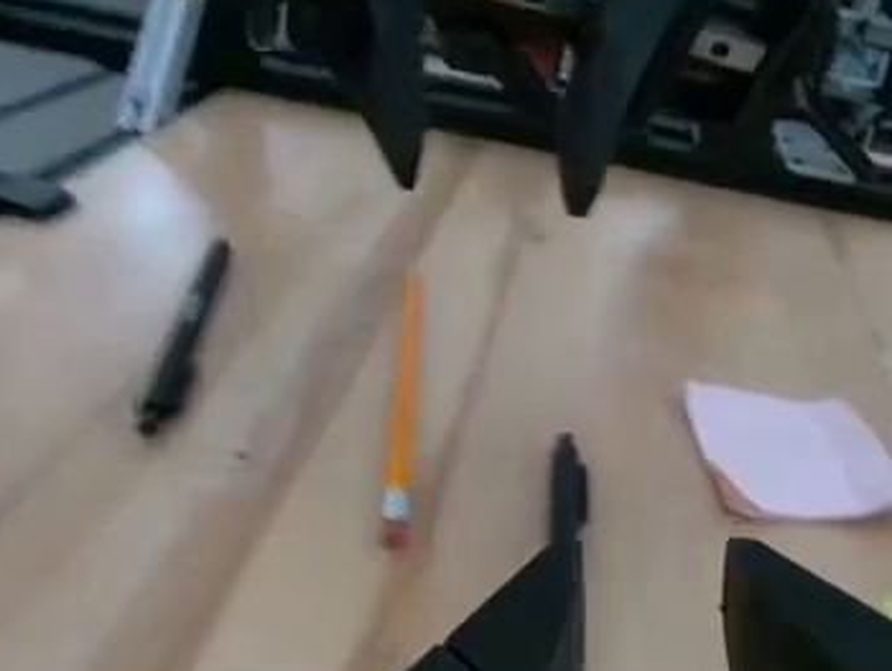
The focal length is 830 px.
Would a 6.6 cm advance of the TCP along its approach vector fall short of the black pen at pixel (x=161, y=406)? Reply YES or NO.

YES

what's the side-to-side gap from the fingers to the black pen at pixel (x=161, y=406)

Left by 146 mm

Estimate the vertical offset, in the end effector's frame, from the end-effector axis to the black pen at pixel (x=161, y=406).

Down by 32 mm

